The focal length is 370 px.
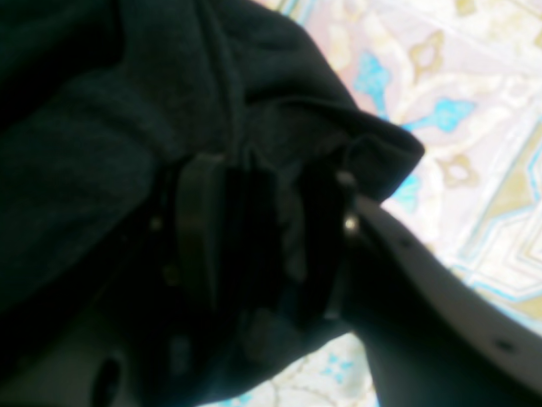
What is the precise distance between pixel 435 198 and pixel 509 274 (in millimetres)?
43

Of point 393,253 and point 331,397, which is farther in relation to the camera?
point 331,397

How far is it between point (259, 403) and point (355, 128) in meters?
0.11

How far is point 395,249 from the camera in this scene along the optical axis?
0.244 feet

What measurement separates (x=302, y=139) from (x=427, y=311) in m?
0.07

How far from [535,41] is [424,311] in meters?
0.12

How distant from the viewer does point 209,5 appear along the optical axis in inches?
4.43

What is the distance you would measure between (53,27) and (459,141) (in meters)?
0.14

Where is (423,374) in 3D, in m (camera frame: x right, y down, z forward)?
(0.027, 0.030, 0.065)

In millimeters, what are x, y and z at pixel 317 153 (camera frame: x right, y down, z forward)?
(15, -16, 118)

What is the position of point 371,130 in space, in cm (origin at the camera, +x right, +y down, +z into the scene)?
(3.2, -2.4, 11.9)

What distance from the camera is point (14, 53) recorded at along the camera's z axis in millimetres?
110

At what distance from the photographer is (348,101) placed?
120mm

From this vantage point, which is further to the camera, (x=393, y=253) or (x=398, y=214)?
(x=398, y=214)

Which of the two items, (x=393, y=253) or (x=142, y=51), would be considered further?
(x=142, y=51)

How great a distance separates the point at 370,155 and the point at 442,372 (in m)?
0.07

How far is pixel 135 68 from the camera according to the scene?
0.374ft

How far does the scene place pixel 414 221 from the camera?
13.6 cm

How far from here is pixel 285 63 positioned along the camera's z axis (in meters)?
0.12

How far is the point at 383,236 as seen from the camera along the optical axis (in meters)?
0.08

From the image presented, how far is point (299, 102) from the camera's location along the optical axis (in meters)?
0.12
